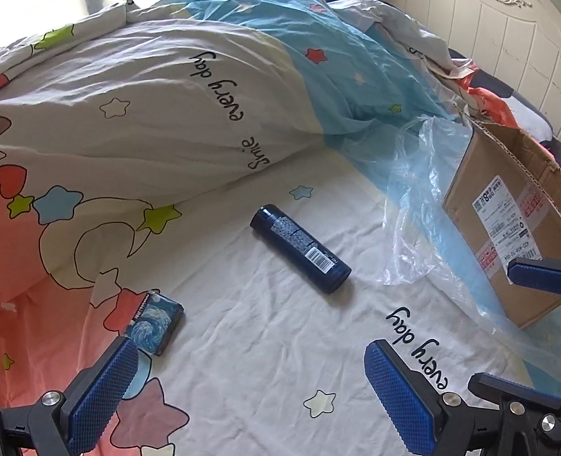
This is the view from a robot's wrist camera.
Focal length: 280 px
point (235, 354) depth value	26.1 cm
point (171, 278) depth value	31.6 cm
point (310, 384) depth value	24.2 cm
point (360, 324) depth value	28.3 cm
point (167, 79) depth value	28.7 cm
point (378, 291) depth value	30.6 cm
